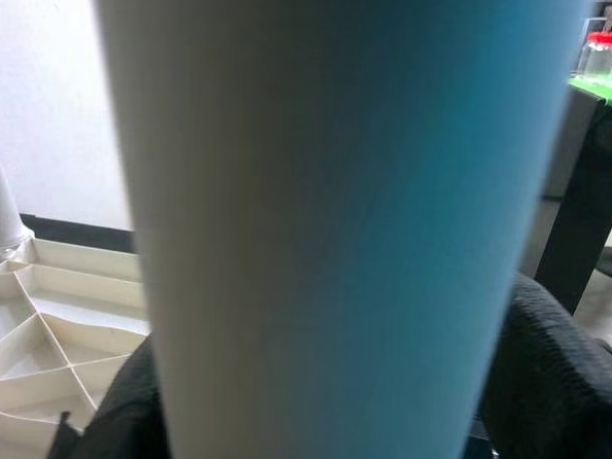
- What's the camera depth reading for the spot at column 55, row 365? Use inches. Answer in JSON.
- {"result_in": 16.1}
- Does the spot at column 193, row 58 appear deeper in the image than the spot at column 37, row 285? Answer in JSON.
- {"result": false}
- The spot at column 432, row 176 — depth? Use inches. Answer in JSON.
- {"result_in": 1.8}
- What is the direct line distance between the spot at column 37, row 285 and the spot at column 537, row 25? Use inches. Answer in JSON.
- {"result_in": 23.9}
- Depth estimate for the spot at column 537, row 25, please. Use inches. Answer in JSON.
- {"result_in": 1.6}
- Taking depth into account, what's the distance between the spot at column 526, row 331 and the spot at column 131, row 375? Use inches. Answer in JSON.
- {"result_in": 2.5}
- If you measured straight from the spot at column 432, row 176 to the spot at column 55, row 365 with a ruler, what would you get? Use inches. Answer in JSON.
- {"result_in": 18.4}
